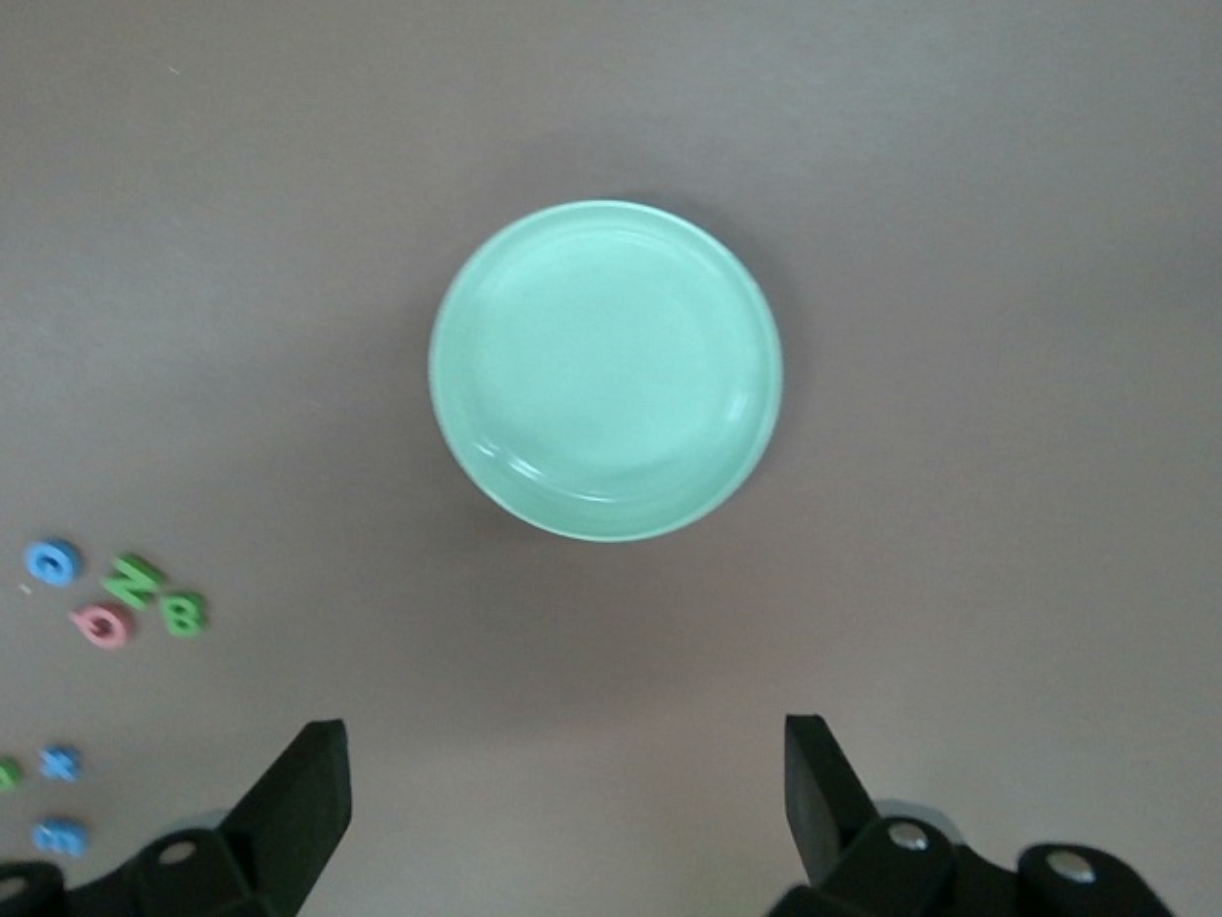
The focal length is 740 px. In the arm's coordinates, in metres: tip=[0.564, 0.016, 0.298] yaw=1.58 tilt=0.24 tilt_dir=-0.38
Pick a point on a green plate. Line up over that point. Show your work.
Green plate: pixel (606, 369)
Going straight down, the gripper lands at: (636, 397)
Gap right in the picture ≈ -0.018 m
Gap up in the picture ≈ 0.018 m
Picture right, in the arm's axes = (cos(yaw), sin(yaw)) = (cos(1.58), sin(1.58)) = (-0.009, 1.000)
Picture up, in the arm's axes = (-sin(yaw), cos(yaw)) = (-1.000, -0.009)
Move = gap right × picture right + gap up × picture up = -0.018 × (-0.009, 1.000) + 0.018 × (-1.000, -0.009) = (-0.018, -0.018) m
Target = tip + move = (0.564, 0.016) + (-0.018, -0.018) = (0.546, -0.002) m
Length of the move = √((-0.018)² + (-0.018)²) = 0.025 m
Lined up before moving (within 0.02 m)? 0.025 ≥ 0.02, so no
